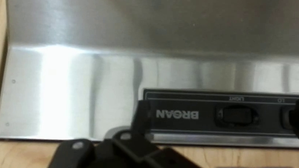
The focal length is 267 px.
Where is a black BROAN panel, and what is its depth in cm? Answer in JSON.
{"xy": [178, 127], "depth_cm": 18.2}
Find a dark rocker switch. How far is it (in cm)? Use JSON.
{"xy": [238, 115], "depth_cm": 18.4}
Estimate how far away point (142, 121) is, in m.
0.129
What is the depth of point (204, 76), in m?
0.191
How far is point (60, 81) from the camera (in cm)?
18.5
